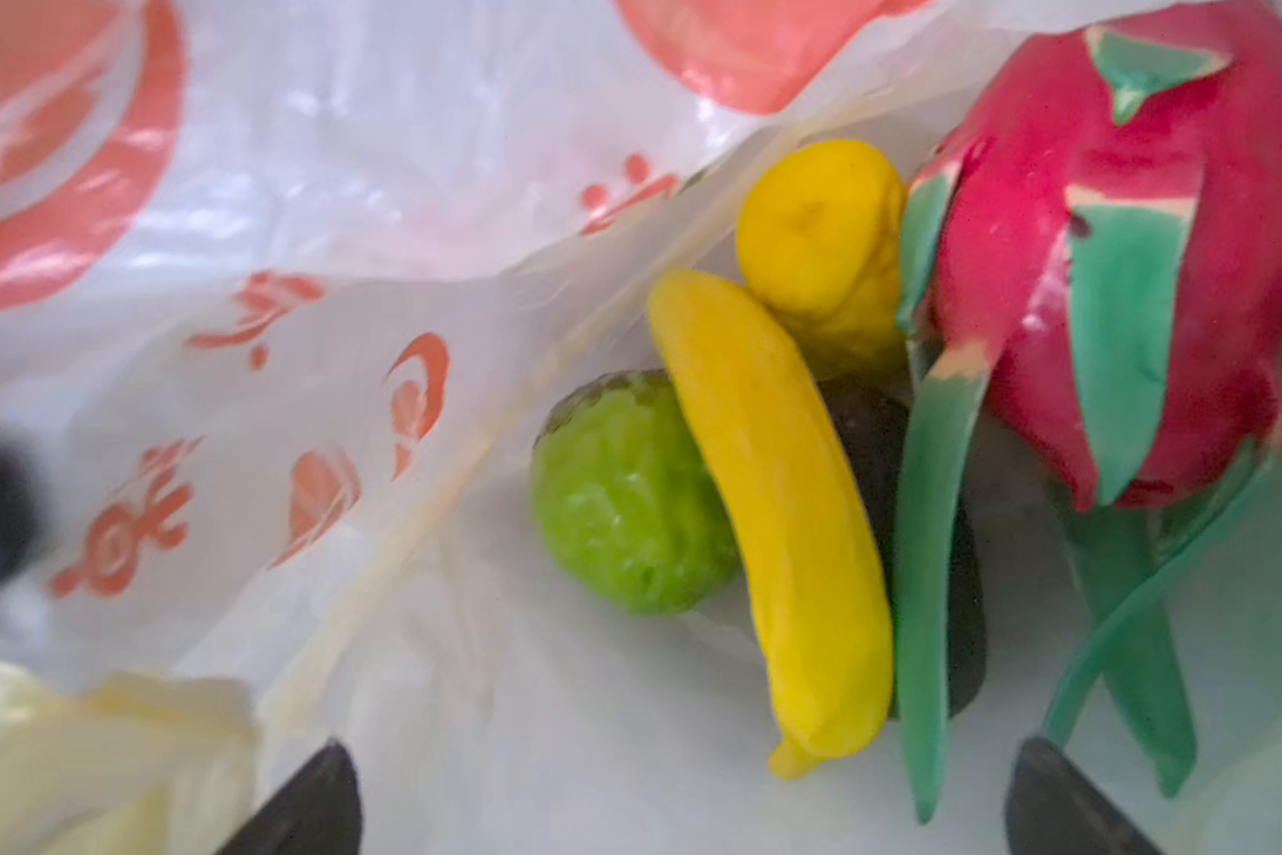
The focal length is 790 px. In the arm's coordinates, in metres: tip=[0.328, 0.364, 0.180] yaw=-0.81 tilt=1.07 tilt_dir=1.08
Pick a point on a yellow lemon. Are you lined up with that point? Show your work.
Yellow lemon: pixel (822, 216)
Where the gripper would land, going straight down: (910, 796)
Gap right in the image ≈ -0.002 m
Gap up in the image ≈ 0.139 m
Image right, in the arm's axes = (cos(yaw), sin(yaw)) = (cos(-0.81), sin(-0.81)) = (0.689, -0.724)
Image up, in the arm's axes = (-sin(yaw), cos(yaw)) = (0.724, 0.689)
Move = gap right × image right + gap up × image up = -0.002 × (0.689, -0.724) + 0.139 × (0.724, 0.689) = (0.099, 0.097) m
Goal = tip + move = (0.328, 0.364) + (0.099, 0.097) = (0.427, 0.461) m
Distance to move = √(0.099² + 0.097²) = 0.139 m
Lined up (within 0.02 m)? 0.139 ≥ 0.02, so no
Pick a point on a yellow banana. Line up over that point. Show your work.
Yellow banana: pixel (743, 382)
Where the gripper would land, going straight down: (910, 796)
Gap right in the image ≈ -0.026 m
Gap up in the image ≈ 0.091 m
Image right, in the arm's axes = (cos(yaw), sin(yaw)) = (cos(-0.81), sin(-0.81)) = (0.689, -0.724)
Image up, in the arm's axes = (-sin(yaw), cos(yaw)) = (0.724, 0.689)
Move = gap right × image right + gap up × image up = -0.026 × (0.689, -0.724) + 0.091 × (0.724, 0.689) = (0.048, 0.082) m
Goal = tip + move = (0.328, 0.364) + (0.048, 0.082) = (0.376, 0.446) m
Distance to move = √(0.048² + 0.082²) = 0.095 m
Lined up already (within 0.02 m)? 0.095 ≥ 0.02, so no
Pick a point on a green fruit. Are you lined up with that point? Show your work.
Green fruit: pixel (626, 504)
Where the gripper would land, going straight down: (910, 796)
Gap right in the image ≈ -0.070 m
Gap up in the image ≈ 0.070 m
Image right, in the arm's axes = (cos(yaw), sin(yaw)) = (cos(-0.81), sin(-0.81)) = (0.689, -0.724)
Image up, in the arm's axes = (-sin(yaw), cos(yaw)) = (0.724, 0.689)
Move = gap right × image right + gap up × image up = -0.070 × (0.689, -0.724) + 0.070 × (0.724, 0.689) = (0.002, 0.099) m
Goal = tip + move = (0.328, 0.364) + (0.002, 0.099) = (0.330, 0.463) m
Distance to move = √(0.002² + 0.099²) = 0.099 m
Lined up (within 0.02 m)? 0.099 ≥ 0.02, so no
